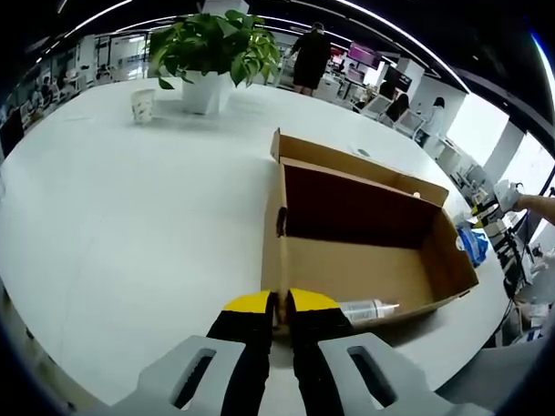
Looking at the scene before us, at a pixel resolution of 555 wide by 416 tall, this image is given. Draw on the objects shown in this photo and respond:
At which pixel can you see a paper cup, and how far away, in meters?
(143, 106), 0.343 meters

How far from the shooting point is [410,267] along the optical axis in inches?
9.84

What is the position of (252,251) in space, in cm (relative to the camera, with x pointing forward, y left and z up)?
(22.3, 2.9, -5.2)

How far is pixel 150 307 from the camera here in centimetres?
14.5

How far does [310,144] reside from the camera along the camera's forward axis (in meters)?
0.336

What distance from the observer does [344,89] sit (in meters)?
2.839

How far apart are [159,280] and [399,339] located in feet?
0.980

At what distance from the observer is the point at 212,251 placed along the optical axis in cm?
21.0

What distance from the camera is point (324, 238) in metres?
0.251

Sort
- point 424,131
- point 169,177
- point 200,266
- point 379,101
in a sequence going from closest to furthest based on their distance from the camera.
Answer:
point 200,266
point 169,177
point 379,101
point 424,131

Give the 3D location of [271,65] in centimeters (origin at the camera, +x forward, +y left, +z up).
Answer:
(42.9, 2.0, 39.8)

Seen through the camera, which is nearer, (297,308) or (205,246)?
(297,308)

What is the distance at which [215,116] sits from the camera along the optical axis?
0.467m

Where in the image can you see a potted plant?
(216,44)

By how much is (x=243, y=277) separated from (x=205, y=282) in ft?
0.139

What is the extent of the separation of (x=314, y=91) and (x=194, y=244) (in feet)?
10.446

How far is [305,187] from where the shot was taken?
21.6 cm

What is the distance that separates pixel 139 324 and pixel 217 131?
15.81 inches

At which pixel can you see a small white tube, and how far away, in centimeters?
(368, 310), 16.5 centimeters

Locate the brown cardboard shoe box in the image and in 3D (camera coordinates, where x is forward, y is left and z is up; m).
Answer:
(357, 271), at (0.220, -0.101, -0.081)

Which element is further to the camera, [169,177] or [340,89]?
[340,89]
